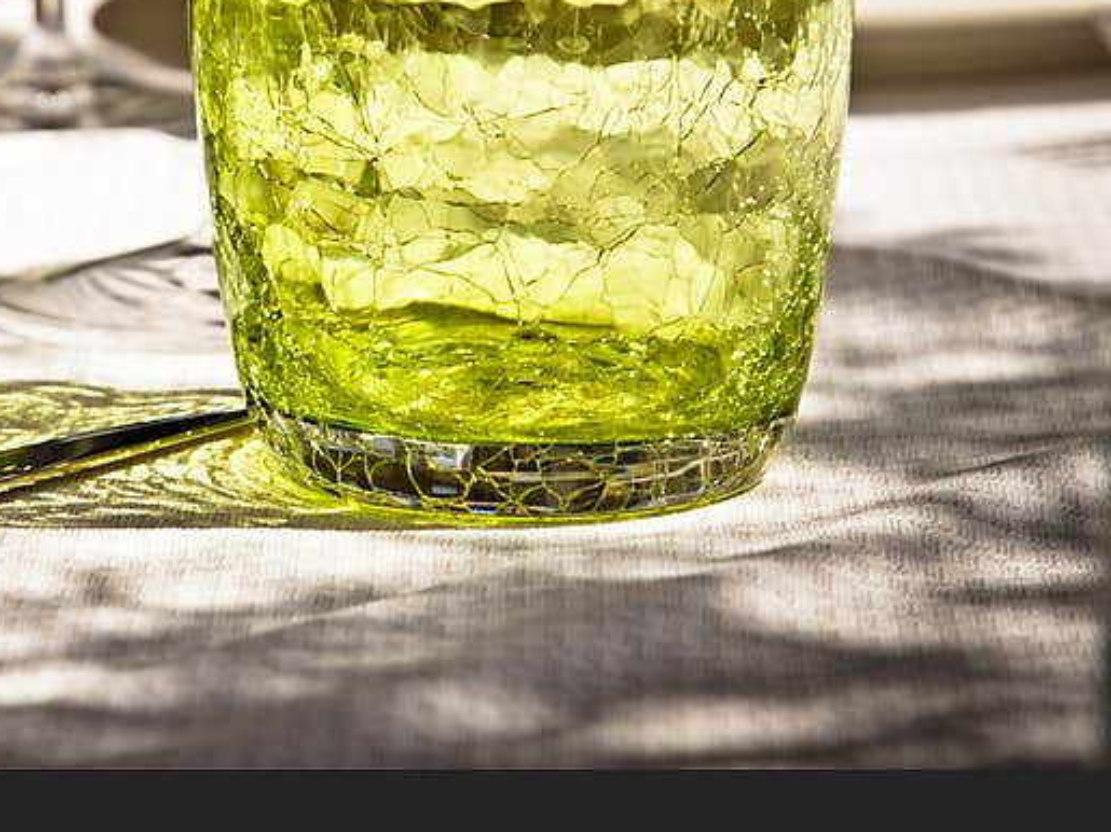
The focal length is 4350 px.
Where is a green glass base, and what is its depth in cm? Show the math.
Position in the image: (527, 473)
Edges: (264, 434), (760, 477)
Span in the image = √((760 − 264)² + (477 − 434)²) = 498 px
Real span ≈ 6.3 cm
Distance = focal length × real span ÷ span in the image = 4350 × 6.3 ÷ 498 = 55.0 cm
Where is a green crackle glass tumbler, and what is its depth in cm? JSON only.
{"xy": [523, 115], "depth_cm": 53.3}
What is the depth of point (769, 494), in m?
0.568
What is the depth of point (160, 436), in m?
0.585
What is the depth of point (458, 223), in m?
0.539
